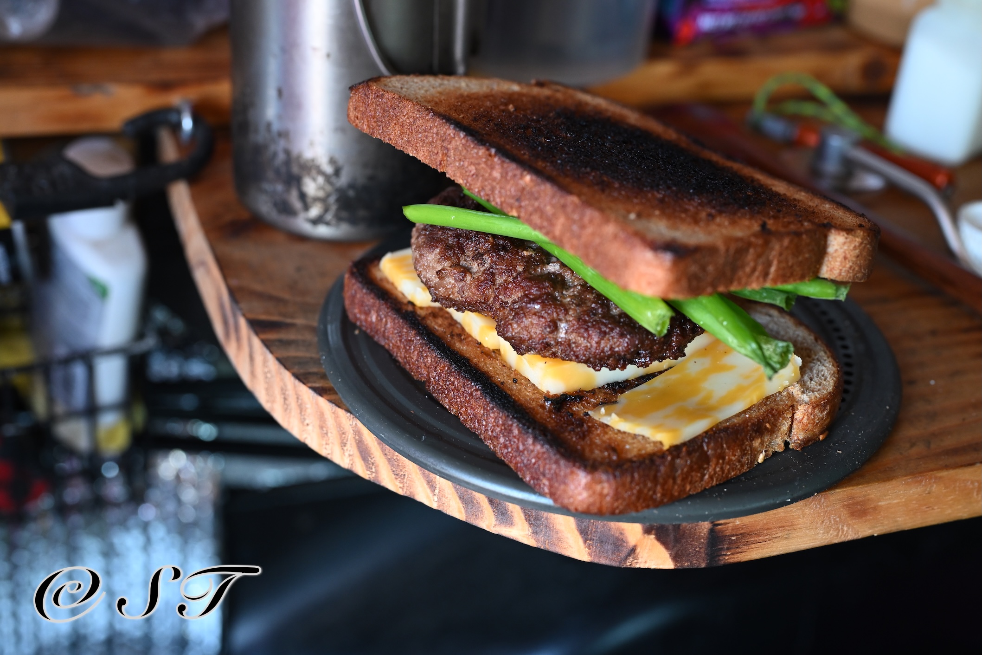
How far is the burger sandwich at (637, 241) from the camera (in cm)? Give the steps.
Opposite edges: (343, 278), (866, 278)
Actual span ≈ 14.9 cm
Apparent span = 866 − 343 = 523 px
Focal length ≈ 1360 px
Depth = focal length × actual span / apparent span = 1360 × 14.9 / 523 = 38.7 cm
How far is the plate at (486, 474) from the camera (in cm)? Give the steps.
Opposite edges: (325, 373), (901, 395)
Actual span ≈ 17.7 cm
Apparent span = √((901 − 325)² + (395 − 373)²) = 576 px
Depth = focal length × actual span / apparent span = 1360 × 17.7 / 576 = 41.8 cm
